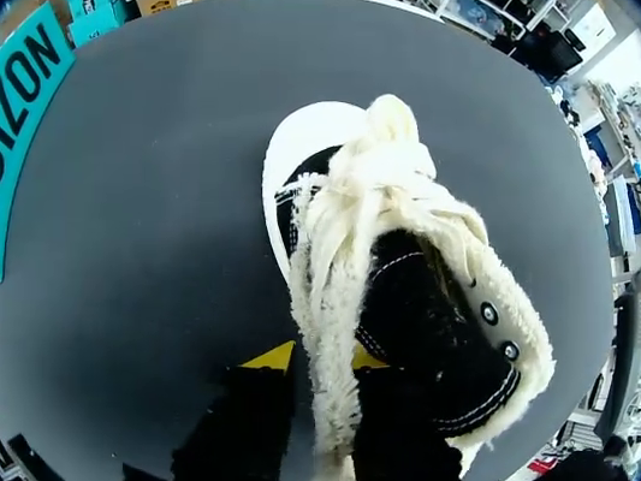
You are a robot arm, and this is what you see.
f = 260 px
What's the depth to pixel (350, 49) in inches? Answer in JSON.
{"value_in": 8.4}
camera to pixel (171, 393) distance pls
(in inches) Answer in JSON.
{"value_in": 4.7}
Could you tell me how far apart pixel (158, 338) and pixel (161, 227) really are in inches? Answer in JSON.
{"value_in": 2.8}
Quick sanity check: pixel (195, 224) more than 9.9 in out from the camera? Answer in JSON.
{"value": false}
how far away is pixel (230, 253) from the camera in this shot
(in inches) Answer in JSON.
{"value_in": 5.8}
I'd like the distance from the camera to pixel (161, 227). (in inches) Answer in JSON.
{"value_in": 5.7}
